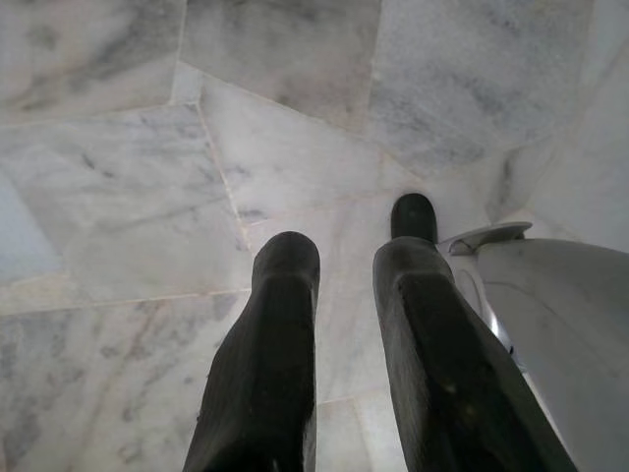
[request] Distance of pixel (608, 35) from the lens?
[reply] Somewhere near 60.3 centimetres.
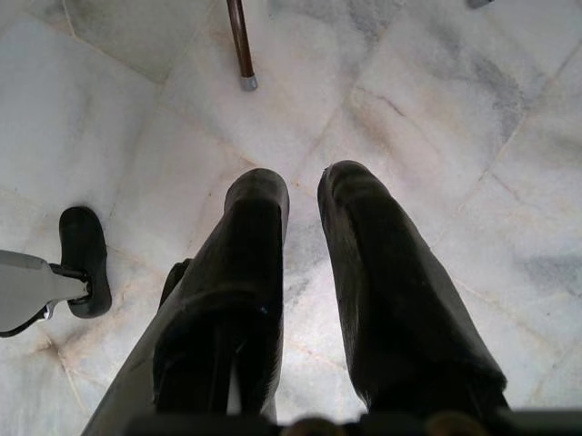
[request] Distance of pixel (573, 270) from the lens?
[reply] Somewhere near 68.6 centimetres.
